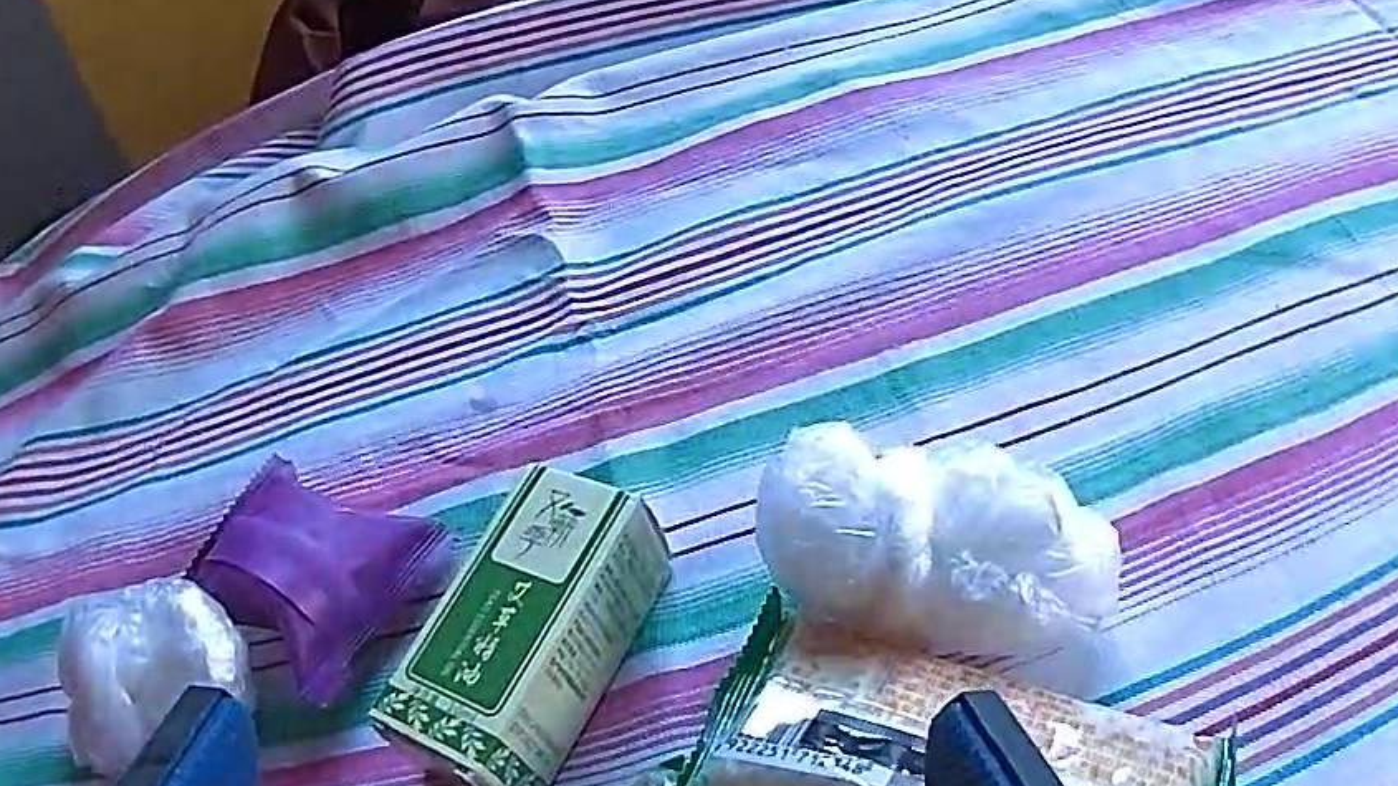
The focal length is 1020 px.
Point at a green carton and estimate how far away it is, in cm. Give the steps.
Location: (530, 639)
Endpoints: (448, 769), (615, 485)
Apparent size = sqrt((615 - 448)^2 + (769 - 485)^2) = 329 px
Physical size: about 7.0 cm
Distance from the camera = focal length * physical size / apparent size = 1020 * 7.0 / 329 = 21.7 cm
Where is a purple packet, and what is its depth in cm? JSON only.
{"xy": [315, 565], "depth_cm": 23.6}
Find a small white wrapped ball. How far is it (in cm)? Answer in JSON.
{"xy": [141, 647], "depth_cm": 22.1}
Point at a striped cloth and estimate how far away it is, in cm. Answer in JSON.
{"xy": [1258, 292], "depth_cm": 23.1}
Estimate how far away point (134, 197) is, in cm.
44.4
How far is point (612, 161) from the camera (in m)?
0.340
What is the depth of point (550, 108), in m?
0.347
